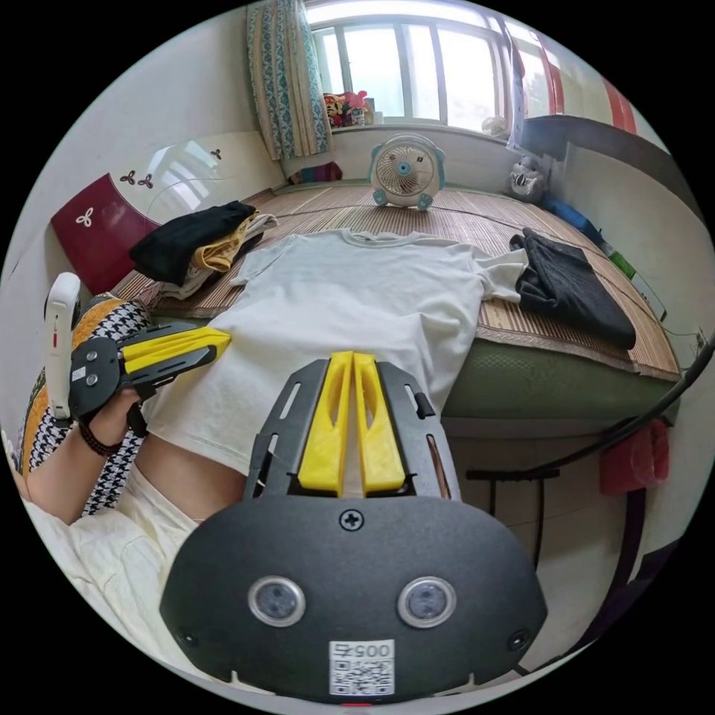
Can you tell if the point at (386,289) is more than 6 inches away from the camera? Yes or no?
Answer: yes
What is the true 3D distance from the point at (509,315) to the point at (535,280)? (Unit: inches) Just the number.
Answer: 5.5
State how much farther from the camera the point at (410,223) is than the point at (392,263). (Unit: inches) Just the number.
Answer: 6.1
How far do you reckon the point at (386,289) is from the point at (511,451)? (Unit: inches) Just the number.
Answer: 28.4
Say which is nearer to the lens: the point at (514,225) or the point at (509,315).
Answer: point at (509,315)
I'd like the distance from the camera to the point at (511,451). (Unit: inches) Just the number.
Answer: 23.6
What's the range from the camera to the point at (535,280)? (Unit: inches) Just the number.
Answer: 13.1
